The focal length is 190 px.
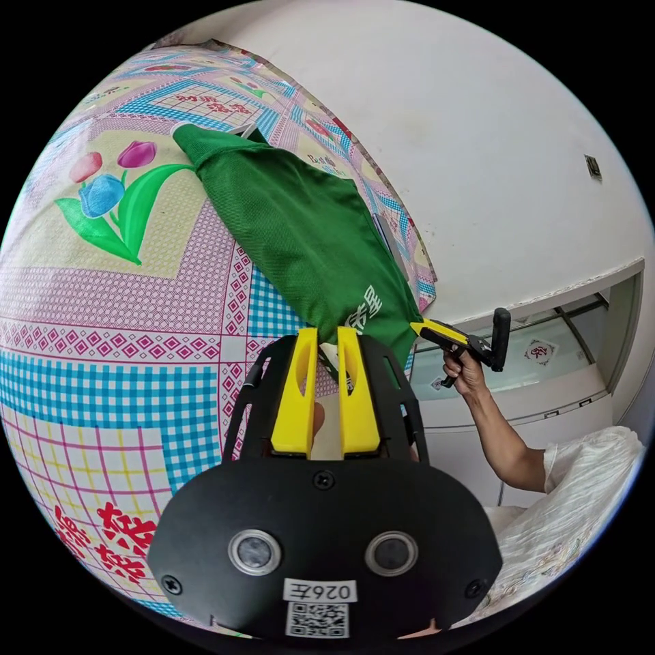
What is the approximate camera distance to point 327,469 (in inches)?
1.92

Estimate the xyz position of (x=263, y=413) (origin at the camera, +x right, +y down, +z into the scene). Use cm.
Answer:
(-2.7, 3.2, 7.2)

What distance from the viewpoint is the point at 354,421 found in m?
0.071

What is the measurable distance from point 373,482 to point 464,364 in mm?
307

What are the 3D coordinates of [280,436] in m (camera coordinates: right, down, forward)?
(-0.018, 0.038, 0.065)

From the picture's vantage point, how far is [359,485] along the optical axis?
45mm

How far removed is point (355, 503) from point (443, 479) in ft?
0.093

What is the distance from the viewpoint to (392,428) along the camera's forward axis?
67 mm

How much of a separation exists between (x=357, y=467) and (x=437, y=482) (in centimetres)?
2.6

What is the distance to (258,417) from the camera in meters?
0.070

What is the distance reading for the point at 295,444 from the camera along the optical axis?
0.205ft

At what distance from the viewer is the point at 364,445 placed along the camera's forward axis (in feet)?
0.206

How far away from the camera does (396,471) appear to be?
1.87 inches

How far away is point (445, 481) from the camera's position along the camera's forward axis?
4.3 centimetres

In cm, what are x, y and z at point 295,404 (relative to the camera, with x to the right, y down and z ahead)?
(-1.4, 2.9, 7.7)

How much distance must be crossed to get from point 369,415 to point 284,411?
0.035 metres

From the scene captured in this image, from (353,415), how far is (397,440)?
0.065 feet
